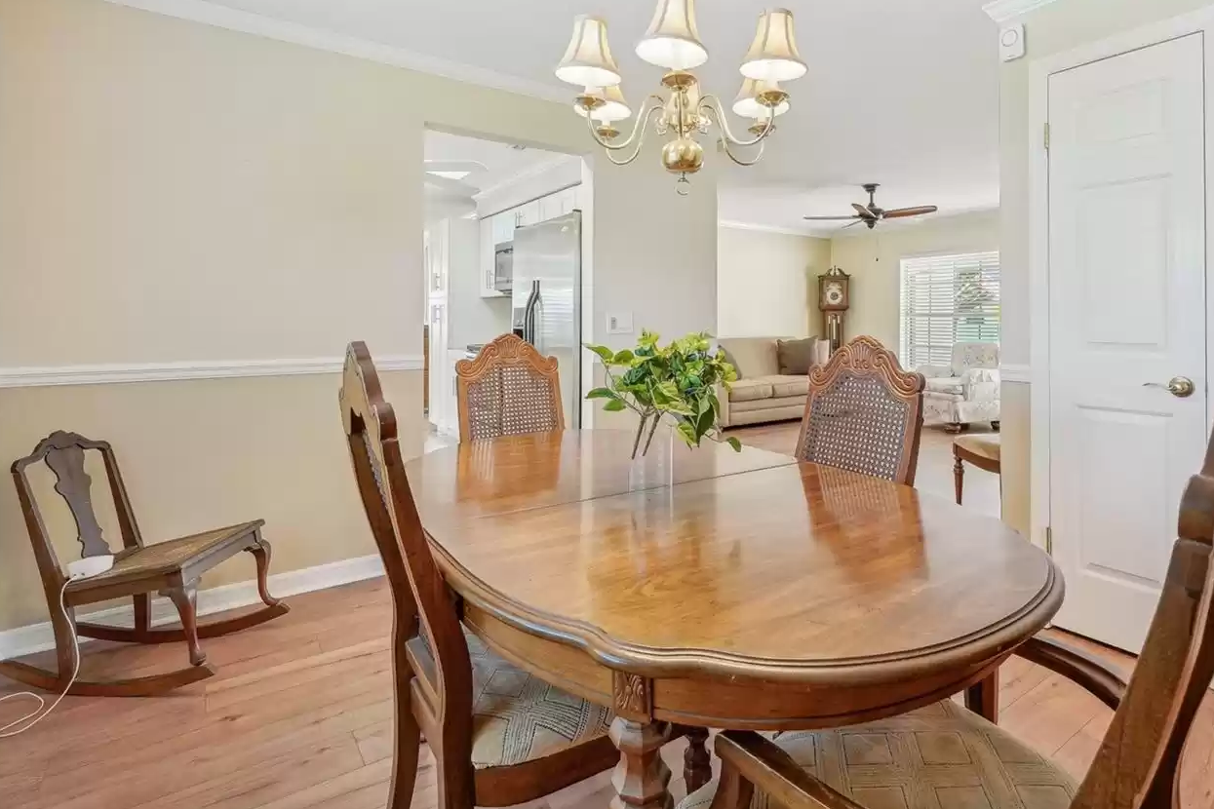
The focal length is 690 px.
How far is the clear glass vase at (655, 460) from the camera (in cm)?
194.2
